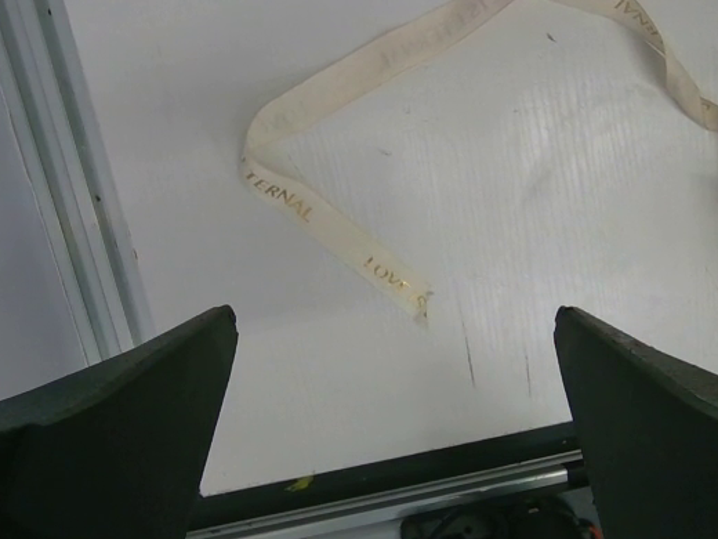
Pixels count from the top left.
(1) how far do I still have to push forward to be even with the cream ribbon at <419, 40>
Solution: 24.2 cm
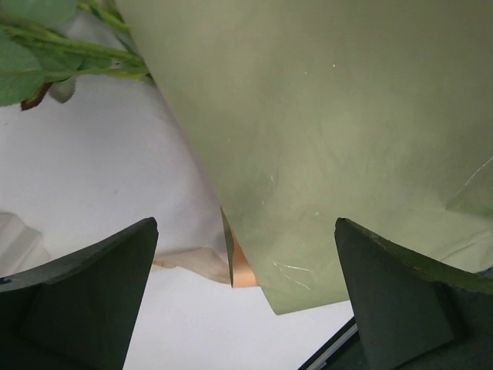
(2) how far do I still have to push forward to be even with the wrapping paper at <322, 111>
Solution: 11.4 cm
